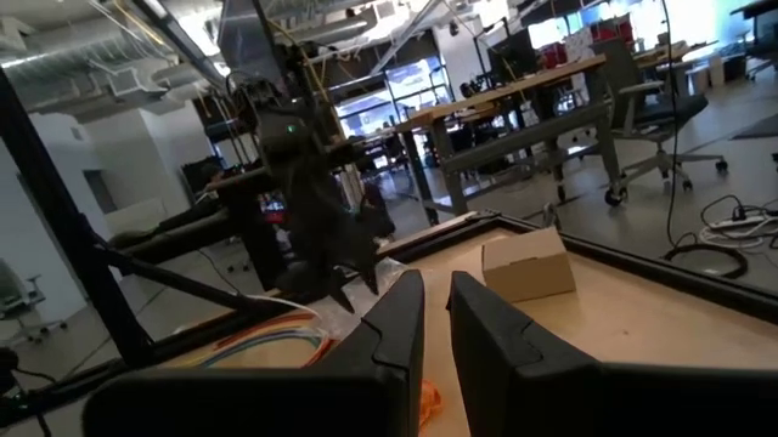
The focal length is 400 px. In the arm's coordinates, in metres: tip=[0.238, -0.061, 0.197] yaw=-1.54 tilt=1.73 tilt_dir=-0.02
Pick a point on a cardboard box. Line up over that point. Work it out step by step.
Cardboard box: pixel (525, 262)
Where the gripper would land: below the picture
Offset right in the picture ≈ 0.112 m
Offset up in the picture ≈ 0.367 m
Picture right, in the arm's axes = (cos(yaw), sin(yaw)) = (cos(-1.54), sin(-1.54)) = (0.031, -1.000)
Picture up, in the arm's axes = (-sin(yaw), cos(yaw)) = (1.000, 0.031)
Move = offset right × picture right + offset up × picture up = 0.112 × (0.031, -1.000) + 0.367 × (1.000, 0.031) = (0.370, -0.101) m
Goal = tip + move = (0.238, -0.061) + (0.370, -0.101) = (0.608, -0.162) m
Length of the move = √(0.370² + (-0.101)²) = 0.384 m
Lined up before the move (within 0.02 m)? 0.384 ≥ 0.02, so no
